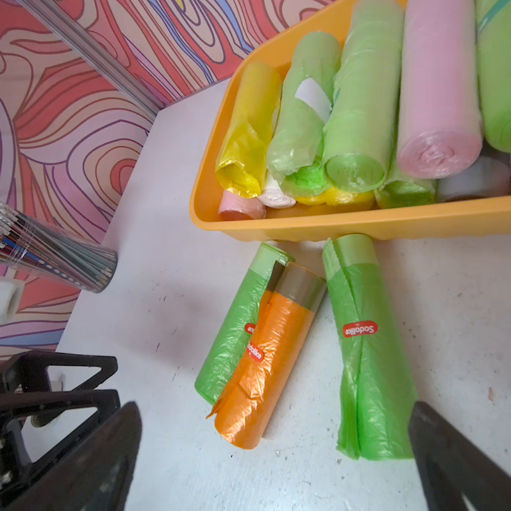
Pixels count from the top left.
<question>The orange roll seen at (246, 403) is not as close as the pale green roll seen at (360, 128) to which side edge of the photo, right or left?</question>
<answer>right</answer>
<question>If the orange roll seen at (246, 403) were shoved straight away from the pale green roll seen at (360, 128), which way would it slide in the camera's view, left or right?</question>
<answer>left</answer>
